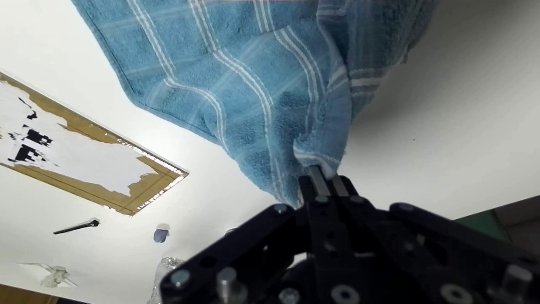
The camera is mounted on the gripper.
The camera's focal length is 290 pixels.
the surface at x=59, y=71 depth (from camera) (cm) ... 33.2
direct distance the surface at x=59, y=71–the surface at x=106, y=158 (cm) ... 15.0
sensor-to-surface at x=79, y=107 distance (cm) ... 37.1
